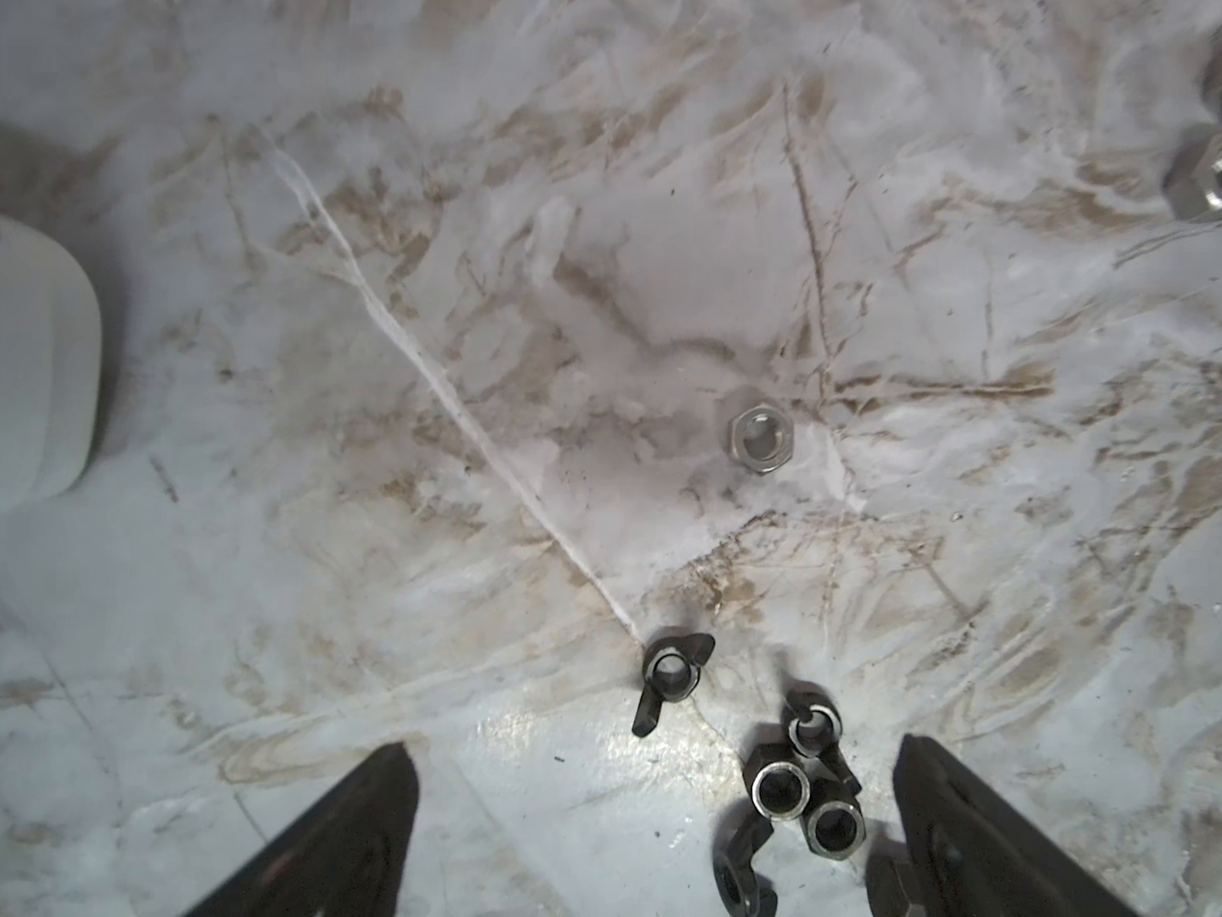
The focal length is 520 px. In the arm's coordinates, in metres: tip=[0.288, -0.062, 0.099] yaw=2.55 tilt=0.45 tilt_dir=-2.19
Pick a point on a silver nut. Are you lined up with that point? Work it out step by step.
Silver nut: pixel (1217, 181)
Spot straight below the gripper: (650, 626)
Gap right in the picture ~ 0.192 m
Gap up in the picture ~ 0.145 m
Picture right, in the arm's axes = (cos(yaw), sin(yaw)) = (cos(2.55), sin(2.55)) = (-0.830, 0.558)
Picture up, in the arm's axes = (-sin(yaw), cos(yaw)) = (-0.558, -0.830)
Move = gap right * picture right + gap up * picture up = 0.192 * (-0.830, 0.558) + 0.145 * (-0.558, -0.830) = (-0.240, -0.013) m
Target = tip + move = (0.288, -0.062) + (-0.240, -0.013) = (0.048, -0.075) m
Distance to move = sqrt((-0.240)**2 + (-0.013)**2) = 0.240 m
Lined up (within 0.02 m)? 0.240 >= 0.02, so no
